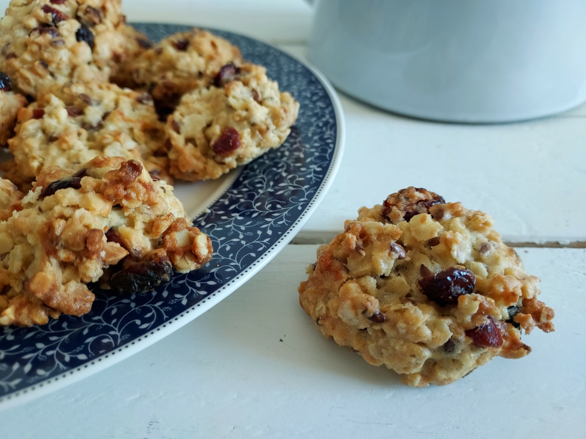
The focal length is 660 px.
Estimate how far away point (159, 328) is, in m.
0.15
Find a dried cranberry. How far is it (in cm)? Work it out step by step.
Position in the image: (142, 276)
Edges: (109, 284), (172, 269)
Size in the image = √((172 − 109)² + (284 − 269)²) = 65 px
Actual size ≈ 1.5 cm
Distance = focal length × actual size / size in the image = 660 × 1.5 / 65 = 15.2 cm
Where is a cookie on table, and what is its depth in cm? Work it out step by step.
Position in the image: (424, 289)
Edges: (309, 268), (552, 315)
Size in the image = √((552 − 309)² + (315 − 268)²) = 248 px
Actual size ≈ 5.8 cm
Distance = focal length × actual size / size in the image = 660 × 5.8 / 248 = 15.4 cm
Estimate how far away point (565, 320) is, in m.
0.18
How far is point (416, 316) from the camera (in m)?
0.15
